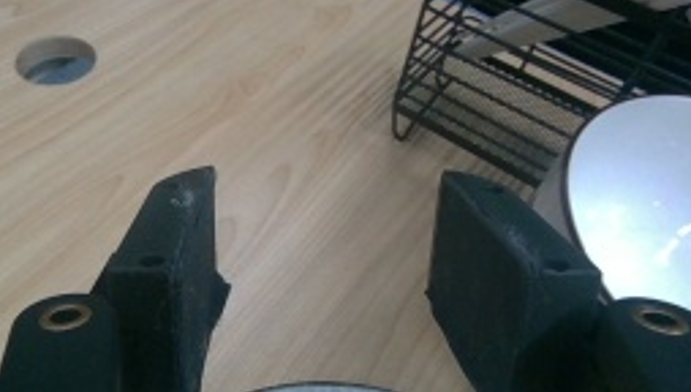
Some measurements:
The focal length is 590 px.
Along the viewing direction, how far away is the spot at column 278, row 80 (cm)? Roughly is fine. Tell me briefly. Approximately 38 cm.
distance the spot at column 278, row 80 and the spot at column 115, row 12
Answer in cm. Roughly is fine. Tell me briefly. 13 cm or so.
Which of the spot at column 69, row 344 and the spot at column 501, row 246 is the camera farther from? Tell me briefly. The more distant is the spot at column 501, row 246.
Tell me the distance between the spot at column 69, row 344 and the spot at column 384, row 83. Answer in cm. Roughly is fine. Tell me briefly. Just about 35 cm.
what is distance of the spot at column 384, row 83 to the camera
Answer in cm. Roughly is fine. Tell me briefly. I'd say 39 cm.
